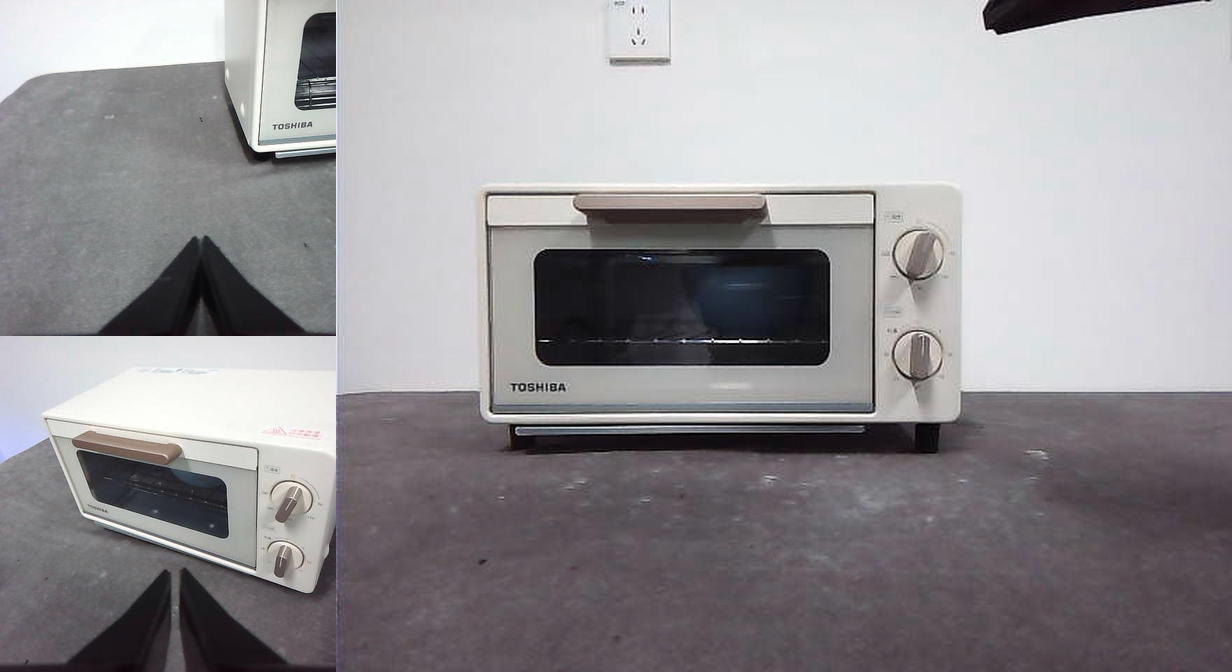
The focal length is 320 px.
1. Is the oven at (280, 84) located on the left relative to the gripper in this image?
No.
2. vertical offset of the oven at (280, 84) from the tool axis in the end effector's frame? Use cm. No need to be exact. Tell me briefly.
Jog 4 cm up.
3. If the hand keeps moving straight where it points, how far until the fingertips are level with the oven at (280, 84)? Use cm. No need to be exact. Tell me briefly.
Looks like 21 cm.
